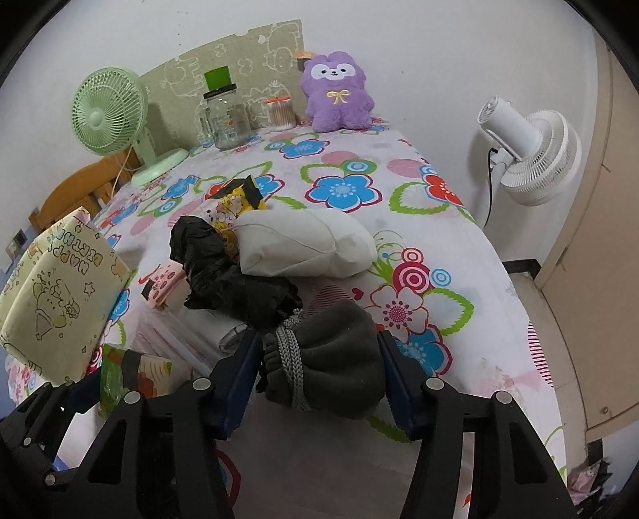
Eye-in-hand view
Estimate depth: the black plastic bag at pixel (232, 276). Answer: Around 13.8 cm.
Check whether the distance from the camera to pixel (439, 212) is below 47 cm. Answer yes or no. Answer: Yes
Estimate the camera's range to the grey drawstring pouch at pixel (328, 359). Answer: 9.7 cm, roughly.
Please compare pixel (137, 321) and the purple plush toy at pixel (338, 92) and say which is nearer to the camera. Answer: Pixel (137, 321) sits closer.
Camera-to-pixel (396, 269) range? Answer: 17.1 cm or so.
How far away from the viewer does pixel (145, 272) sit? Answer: It's roughly 21.3 cm from the lens.
